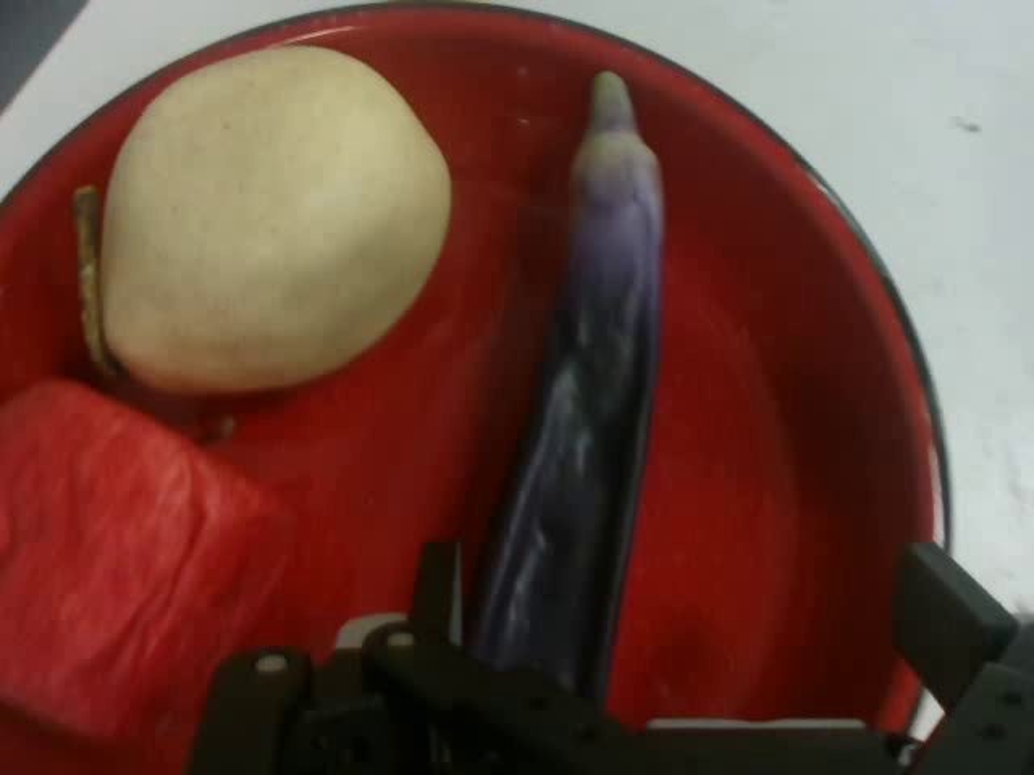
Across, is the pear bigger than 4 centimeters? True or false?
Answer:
true
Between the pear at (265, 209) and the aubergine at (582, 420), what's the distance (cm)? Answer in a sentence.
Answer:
Between the pear and the aubergine, the distance is 8.7 centimeters.
